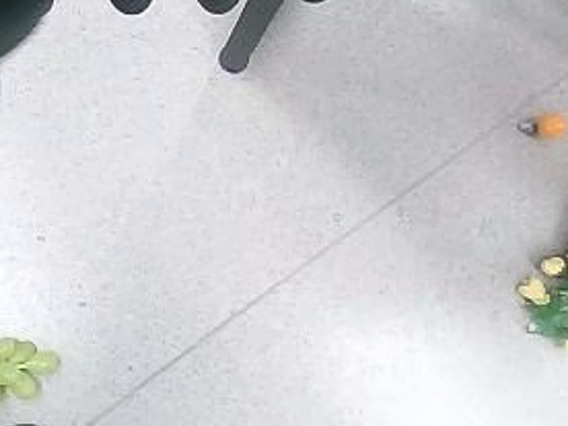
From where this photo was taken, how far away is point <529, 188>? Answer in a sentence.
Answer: It's roughly 0.801 m from the lens.
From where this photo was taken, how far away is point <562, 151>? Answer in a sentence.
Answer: It's roughly 0.828 m from the lens.
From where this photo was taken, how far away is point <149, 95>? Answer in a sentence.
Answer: It's roughly 0.685 m from the lens.
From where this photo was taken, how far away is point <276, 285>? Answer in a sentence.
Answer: It's roughly 0.682 m from the lens.
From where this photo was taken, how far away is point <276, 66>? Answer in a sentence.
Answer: It's roughly 0.742 m from the lens.
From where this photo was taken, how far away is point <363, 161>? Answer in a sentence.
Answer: It's roughly 0.747 m from the lens.
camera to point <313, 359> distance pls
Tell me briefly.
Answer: 0.676 m or so.
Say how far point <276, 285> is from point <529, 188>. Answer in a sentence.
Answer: That's roughly 0.314 m.
